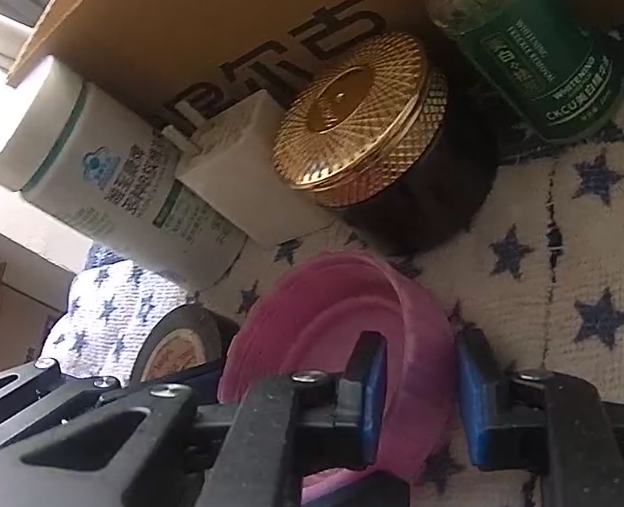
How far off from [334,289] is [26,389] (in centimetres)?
11.9

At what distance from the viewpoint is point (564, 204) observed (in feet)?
0.575

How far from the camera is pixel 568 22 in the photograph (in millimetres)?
158

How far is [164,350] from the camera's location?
301 mm

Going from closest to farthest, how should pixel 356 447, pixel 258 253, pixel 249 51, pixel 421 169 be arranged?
pixel 356 447 < pixel 421 169 < pixel 249 51 < pixel 258 253

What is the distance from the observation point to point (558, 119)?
175 millimetres

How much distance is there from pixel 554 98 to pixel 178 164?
6.37 inches

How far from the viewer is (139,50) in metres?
0.233

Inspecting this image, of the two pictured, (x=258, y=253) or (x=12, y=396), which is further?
(x=258, y=253)

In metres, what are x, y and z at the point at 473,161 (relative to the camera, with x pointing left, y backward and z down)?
(-0.049, -0.193, -0.028)

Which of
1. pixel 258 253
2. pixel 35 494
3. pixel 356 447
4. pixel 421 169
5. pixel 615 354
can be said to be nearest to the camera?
pixel 35 494

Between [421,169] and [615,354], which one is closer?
[615,354]

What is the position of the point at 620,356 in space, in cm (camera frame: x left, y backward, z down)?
(-7.5, -14.5, 2.7)

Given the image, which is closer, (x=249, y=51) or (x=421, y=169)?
(x=421, y=169)

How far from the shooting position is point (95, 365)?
1.265 feet

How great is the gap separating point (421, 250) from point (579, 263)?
0.187 ft

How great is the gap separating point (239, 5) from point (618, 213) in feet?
0.453

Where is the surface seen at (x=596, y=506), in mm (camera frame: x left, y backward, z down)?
(-29, -61, 28)

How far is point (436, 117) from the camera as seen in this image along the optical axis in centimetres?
18.1

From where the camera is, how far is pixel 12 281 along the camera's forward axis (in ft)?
4.195

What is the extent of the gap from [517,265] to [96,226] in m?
0.180

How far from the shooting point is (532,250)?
0.178 meters

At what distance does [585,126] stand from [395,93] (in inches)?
2.25
